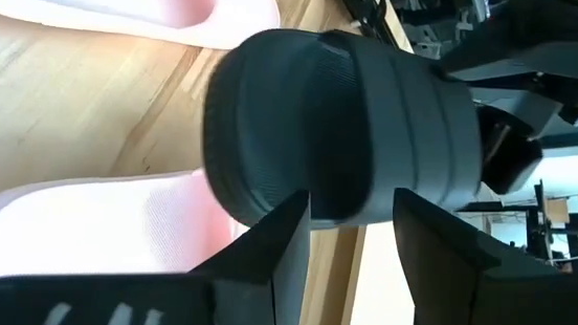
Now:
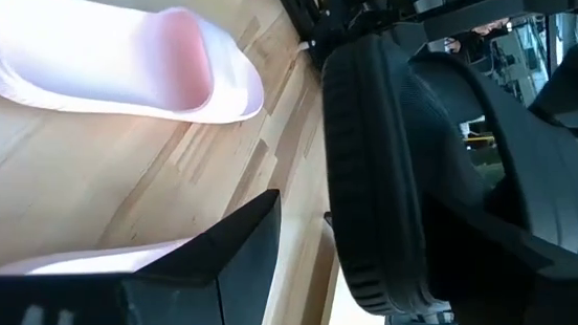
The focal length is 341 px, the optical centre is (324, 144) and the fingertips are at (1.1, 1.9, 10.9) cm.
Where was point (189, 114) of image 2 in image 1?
[194, 33]
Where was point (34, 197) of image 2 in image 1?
[33, 120]
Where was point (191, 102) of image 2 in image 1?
[194, 18]
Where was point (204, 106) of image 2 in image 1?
[210, 22]
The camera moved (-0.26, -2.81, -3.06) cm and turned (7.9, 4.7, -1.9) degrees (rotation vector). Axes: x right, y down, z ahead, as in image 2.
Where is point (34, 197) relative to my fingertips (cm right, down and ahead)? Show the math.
In image 1: (33, 120)
Lens distortion: small
Without the rotation = (33, 120) rotated by (-7.9, -4.7, 1.9) degrees = (-18, 156)
Parallax in x = -18 - 34 = -52 px
Pixels from centre = -18 - 324 = -342 px
Depth = (focal length * move right - pixels from centre * move ahead) / parallax = (341 * (-0.26) - (-342) * (-3.06)) / (-52) = (-88.66 - 1046.52) / (-52) = -1135.18 / (-52) = 21.8 cm
Right of the camera: about -18.9 cm
Down from the camera: about 3.4 cm
From the fingertips = (right, down, depth) - fingertips = (-18.9, 3.4, 21.8) - (1.1, 1.9, 10.9) = (-20.0, 1.5, 10.9) cm
Between the fingers? no
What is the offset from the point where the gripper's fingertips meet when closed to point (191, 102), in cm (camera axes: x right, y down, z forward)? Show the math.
In image 1: (194, 18)
Lens distortion: small
Without the rotation = (194, 18) rotated by (-7.9, -4.7, 1.9) degrees = (171, 61)
Parallax in y = 61 - 102 = -41 px
Pixels from centre = 61 - 144 = -83 px
Depth = (focal length * move down - pixels from centre * move ahead) / parallax = (341 * (-2.81) - (-83) * (-3.06)) / (-41) = (-958.21 - 253.98) / (-41) = -1212.19 / (-41) = 29.6 cm
Right of the camera = (x - centre x) * depth / focal length = (191 - 324) * 29.6 / 341 = -11.5 cm
Down from the camera = (y - centre y) * depth / focal length = (102 - 144) * 29.6 / 341 = -3.6 cm
From the fingertips = (right, down, depth) - fingertips = (-11.5, -3.6, 29.6) - (1.1, 1.9, 10.9) = (-12.6, -5.5, 18.7) cm
Between the fingers? no
